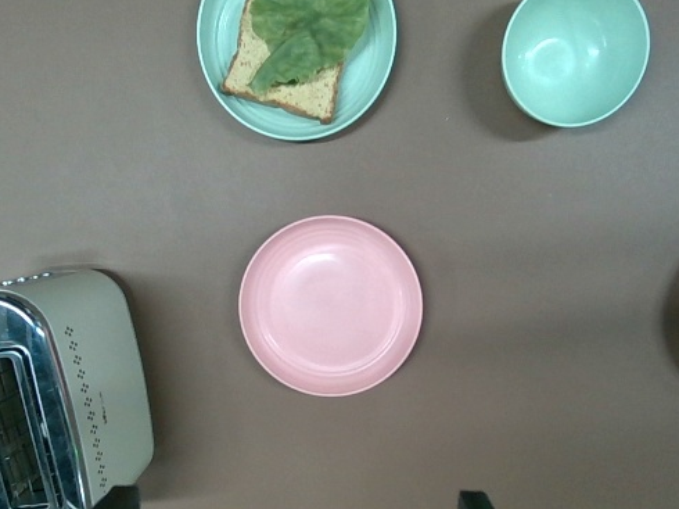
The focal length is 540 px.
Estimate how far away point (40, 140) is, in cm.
57.9
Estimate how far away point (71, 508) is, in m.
0.477
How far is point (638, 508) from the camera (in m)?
0.631
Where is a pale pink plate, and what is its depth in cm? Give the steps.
Location: (330, 307)
Endpoints: (239, 305), (423, 305)
Size in pixels = 423 - 239 = 184 px
Real size ≈ 20.2 cm
Depth = focal length × real size / size in pixels = 540 × 20.2 / 184 = 59.3 cm
